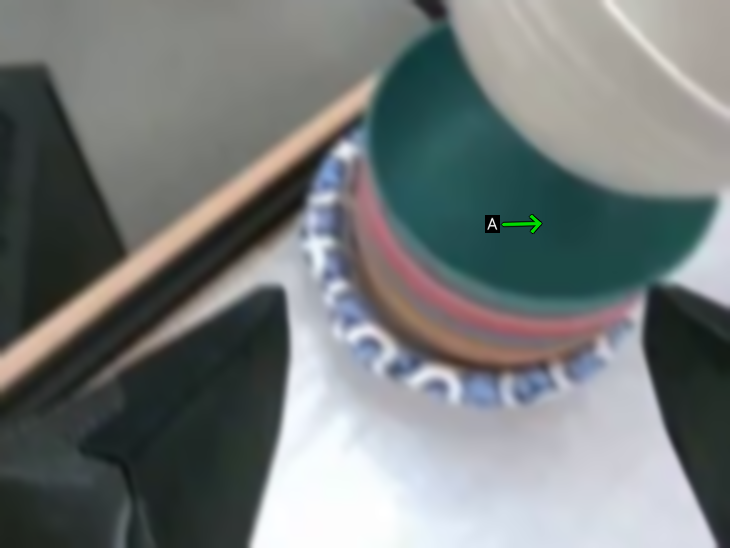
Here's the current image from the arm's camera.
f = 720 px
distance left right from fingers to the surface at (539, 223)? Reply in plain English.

4.6 cm to the right to line up with the surface at (539, 223).

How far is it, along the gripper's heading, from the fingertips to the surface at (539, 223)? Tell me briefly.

17.7 cm forward.

